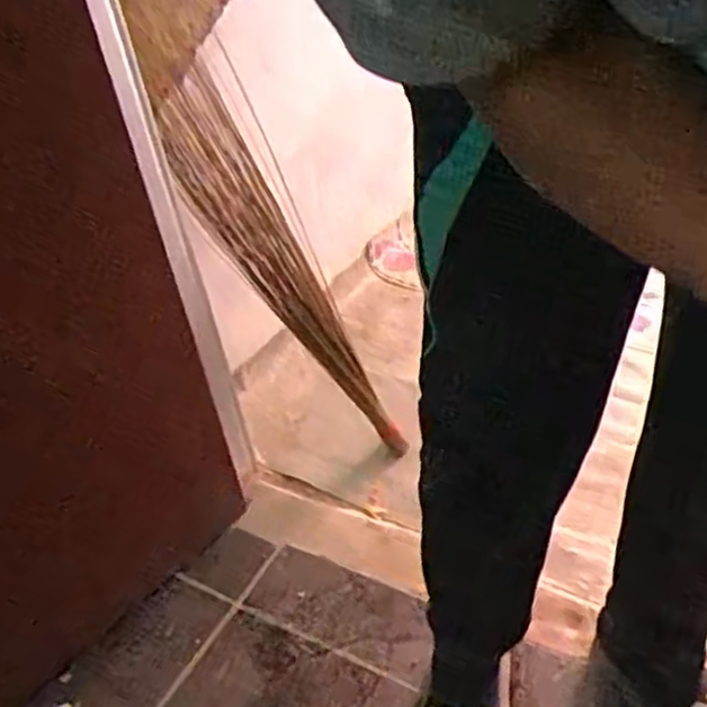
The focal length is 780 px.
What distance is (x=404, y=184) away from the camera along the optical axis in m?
2.022

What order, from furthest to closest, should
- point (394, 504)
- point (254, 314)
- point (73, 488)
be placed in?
point (254, 314) > point (394, 504) > point (73, 488)

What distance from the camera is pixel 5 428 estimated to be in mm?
729

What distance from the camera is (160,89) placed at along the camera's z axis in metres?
1.153

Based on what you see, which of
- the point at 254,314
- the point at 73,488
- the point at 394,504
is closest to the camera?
the point at 73,488

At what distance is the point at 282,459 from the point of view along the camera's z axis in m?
1.615

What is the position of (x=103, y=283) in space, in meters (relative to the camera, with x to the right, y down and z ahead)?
(-0.290, -0.082, 0.899)

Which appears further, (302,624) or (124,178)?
(302,624)

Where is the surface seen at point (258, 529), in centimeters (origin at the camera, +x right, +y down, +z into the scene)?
(-16.0, 29.6, 132.0)

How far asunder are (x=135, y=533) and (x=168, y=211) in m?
0.447

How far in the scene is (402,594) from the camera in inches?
45.82

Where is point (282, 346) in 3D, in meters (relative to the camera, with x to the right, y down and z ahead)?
(-0.157, -0.016, 1.713)

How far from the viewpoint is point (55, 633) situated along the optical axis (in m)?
0.992

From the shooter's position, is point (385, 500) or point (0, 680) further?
point (385, 500)

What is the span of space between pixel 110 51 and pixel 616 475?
0.914m

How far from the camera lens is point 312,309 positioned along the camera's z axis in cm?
137.1

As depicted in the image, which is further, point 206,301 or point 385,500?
point 385,500

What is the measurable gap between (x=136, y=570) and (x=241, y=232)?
550 mm

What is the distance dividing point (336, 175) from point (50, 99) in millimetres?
1109

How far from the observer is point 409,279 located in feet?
6.566

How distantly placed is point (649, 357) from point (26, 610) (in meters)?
0.819

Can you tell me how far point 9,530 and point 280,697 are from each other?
45.7 centimetres

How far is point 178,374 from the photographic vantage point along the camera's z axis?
1120mm
